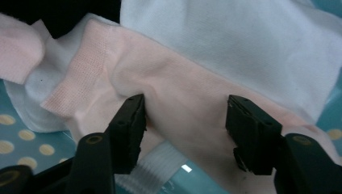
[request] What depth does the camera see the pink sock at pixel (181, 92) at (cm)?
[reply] About 9.0 centimeters from the camera.
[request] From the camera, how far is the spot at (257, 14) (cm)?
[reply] The camera is 10.1 centimeters from the spot at (257, 14).
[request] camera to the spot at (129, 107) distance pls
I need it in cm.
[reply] It's roughly 8.1 centimeters from the lens.
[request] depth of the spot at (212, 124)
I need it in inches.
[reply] Somewhere near 3.7 inches.
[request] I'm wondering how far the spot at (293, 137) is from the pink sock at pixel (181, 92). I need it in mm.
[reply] Estimated: 50 millimeters.
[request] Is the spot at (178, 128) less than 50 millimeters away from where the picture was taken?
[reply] Nope
